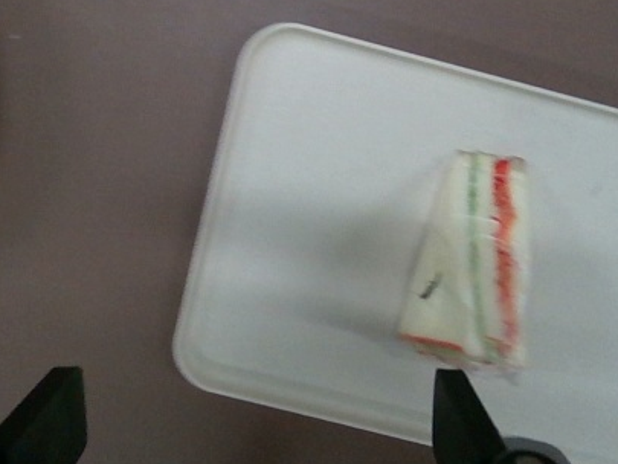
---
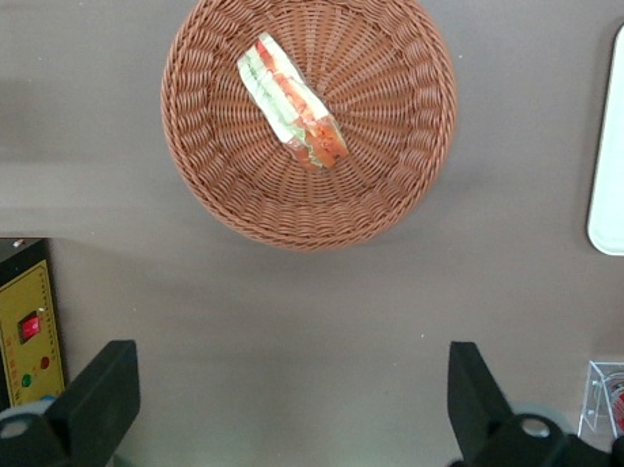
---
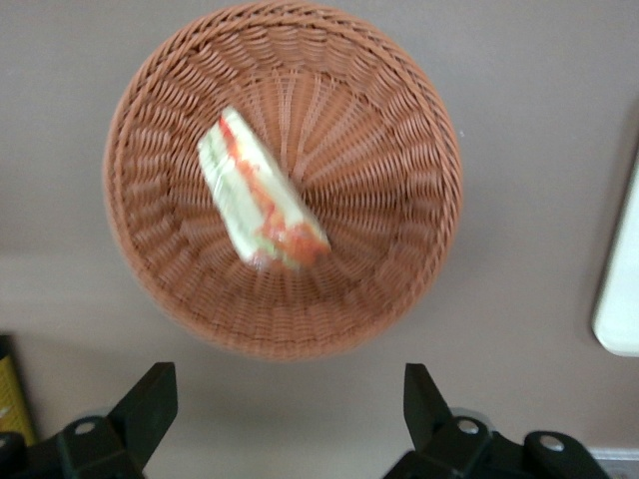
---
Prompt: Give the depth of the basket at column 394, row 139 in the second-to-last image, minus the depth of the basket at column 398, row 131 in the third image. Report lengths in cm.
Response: 23.6 cm

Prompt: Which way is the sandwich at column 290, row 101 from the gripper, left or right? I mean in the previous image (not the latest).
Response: left

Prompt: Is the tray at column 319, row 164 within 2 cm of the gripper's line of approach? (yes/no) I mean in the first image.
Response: no

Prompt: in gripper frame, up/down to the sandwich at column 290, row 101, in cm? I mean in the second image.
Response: 7.1 cm up

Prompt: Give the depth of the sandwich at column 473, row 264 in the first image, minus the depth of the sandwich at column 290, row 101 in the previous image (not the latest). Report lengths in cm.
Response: -11.0 cm

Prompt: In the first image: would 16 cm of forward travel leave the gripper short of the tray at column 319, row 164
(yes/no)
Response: yes

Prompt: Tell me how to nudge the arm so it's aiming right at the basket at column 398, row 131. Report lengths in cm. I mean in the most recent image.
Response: 7.9 cm to the right, 12.0 cm up

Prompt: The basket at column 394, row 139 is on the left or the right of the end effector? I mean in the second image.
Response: right

